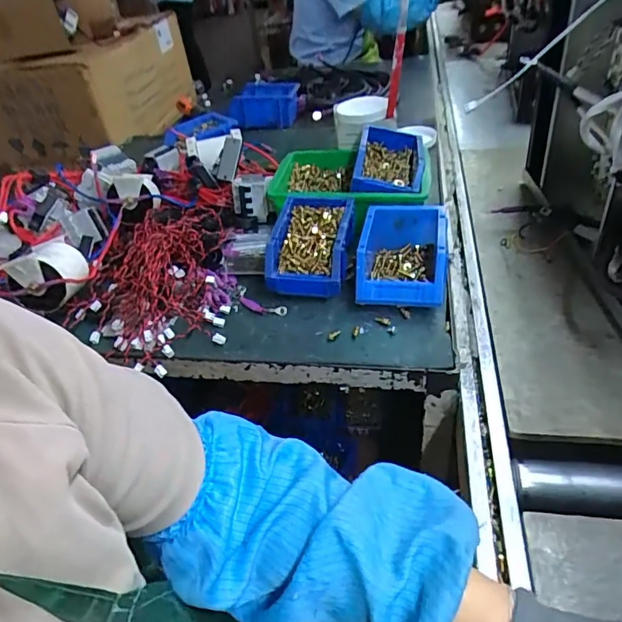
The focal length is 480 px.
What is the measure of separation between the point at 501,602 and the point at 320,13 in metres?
1.396

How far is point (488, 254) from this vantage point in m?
0.727

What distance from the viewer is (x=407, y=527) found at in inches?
12.13

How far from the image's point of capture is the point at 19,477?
0.189 m

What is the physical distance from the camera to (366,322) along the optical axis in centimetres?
60.0

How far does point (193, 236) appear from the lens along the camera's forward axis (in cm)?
70.7

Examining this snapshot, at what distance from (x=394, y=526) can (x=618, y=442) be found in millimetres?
301

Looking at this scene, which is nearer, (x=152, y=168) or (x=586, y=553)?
(x=586, y=553)

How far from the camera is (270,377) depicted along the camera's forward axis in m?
0.583

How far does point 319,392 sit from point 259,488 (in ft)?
2.255

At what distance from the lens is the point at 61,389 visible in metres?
0.221

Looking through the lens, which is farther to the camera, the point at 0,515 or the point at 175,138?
the point at 175,138

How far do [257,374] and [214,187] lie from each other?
0.425 m

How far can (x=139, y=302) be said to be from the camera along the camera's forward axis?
24.95 inches

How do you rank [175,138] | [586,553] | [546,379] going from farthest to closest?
[175,138]
[546,379]
[586,553]

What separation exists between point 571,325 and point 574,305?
0.041 meters

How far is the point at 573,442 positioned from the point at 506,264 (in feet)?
0.987

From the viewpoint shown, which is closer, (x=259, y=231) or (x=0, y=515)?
(x=0, y=515)

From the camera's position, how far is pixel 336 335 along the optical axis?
0.586m

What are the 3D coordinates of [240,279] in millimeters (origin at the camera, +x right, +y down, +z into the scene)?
(-103, -45, 695)

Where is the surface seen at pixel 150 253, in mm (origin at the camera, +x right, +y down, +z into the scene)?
(-219, -78, 654)

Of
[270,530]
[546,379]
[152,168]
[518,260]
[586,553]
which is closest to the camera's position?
[270,530]

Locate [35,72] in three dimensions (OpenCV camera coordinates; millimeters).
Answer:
(-651, -563, 1133)
